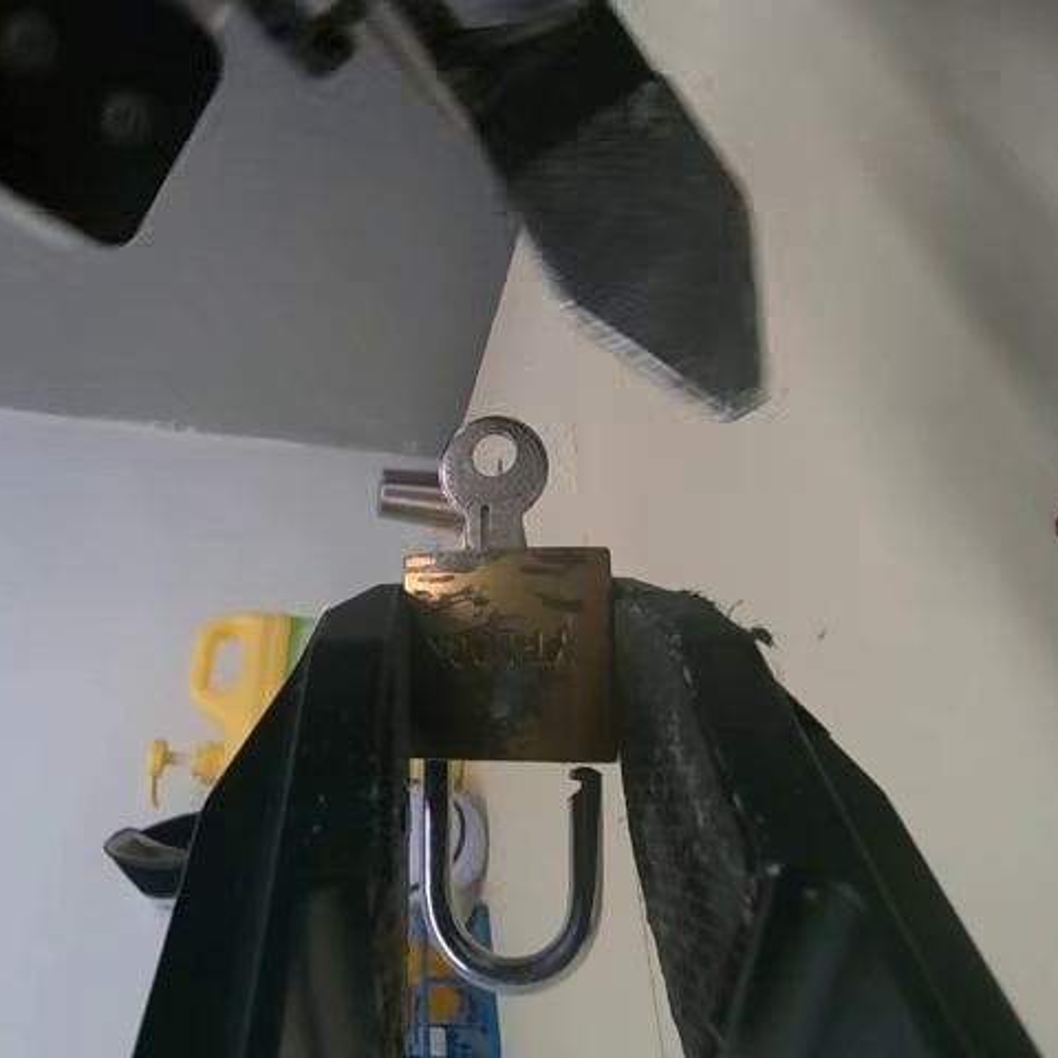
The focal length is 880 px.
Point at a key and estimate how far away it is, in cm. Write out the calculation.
Location: (486, 492)
Endpoints: (439, 482), (547, 482)
Apparent span = 547 - 439 = 108 px
Real span ≈ 1.4 cm
Depth = focal length * real span / apparent span = 880 * 1.4 / 108 = 11.4 cm
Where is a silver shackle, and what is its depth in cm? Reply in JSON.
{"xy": [585, 865], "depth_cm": 10.4}
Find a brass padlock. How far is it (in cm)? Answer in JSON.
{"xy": [508, 653], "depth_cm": 9.4}
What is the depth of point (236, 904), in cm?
6.0
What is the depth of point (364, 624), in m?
0.086
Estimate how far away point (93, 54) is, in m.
0.126
